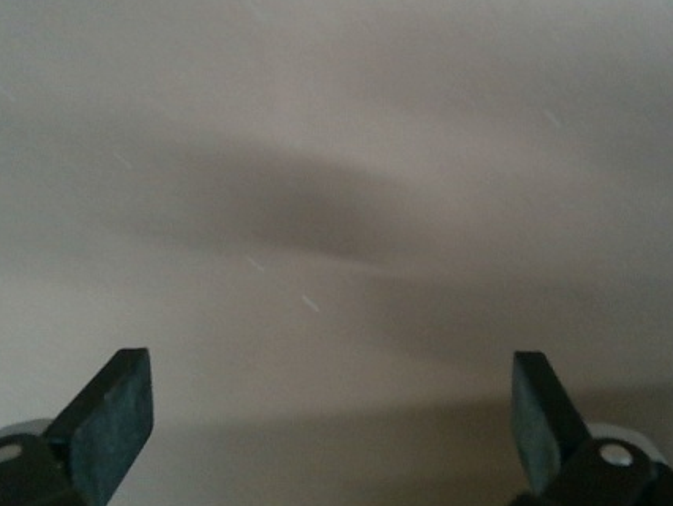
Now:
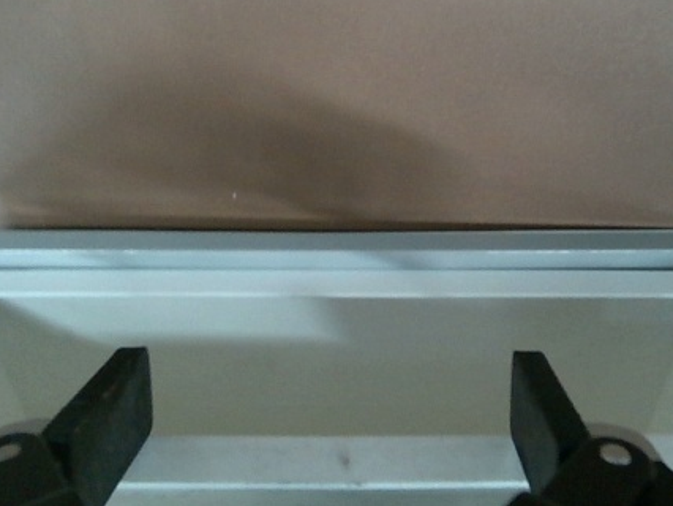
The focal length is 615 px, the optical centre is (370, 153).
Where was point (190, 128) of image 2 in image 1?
out of view
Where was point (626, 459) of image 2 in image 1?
on the gripper
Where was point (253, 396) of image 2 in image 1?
out of view
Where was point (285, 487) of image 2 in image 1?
out of view
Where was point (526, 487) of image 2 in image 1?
on the gripper
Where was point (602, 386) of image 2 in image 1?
out of view
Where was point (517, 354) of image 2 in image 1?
on the gripper
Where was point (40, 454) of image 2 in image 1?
on the gripper
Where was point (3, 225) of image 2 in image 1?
out of view
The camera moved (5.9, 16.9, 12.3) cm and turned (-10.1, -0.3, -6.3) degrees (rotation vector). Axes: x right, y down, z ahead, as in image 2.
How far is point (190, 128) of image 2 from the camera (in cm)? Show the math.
In image 1: out of view, so can't triangulate
Depth ≈ 19.8 cm
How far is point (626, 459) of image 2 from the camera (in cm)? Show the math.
In image 1: it moves with the camera, so can't triangulate
Depth ≈ 10.4 cm
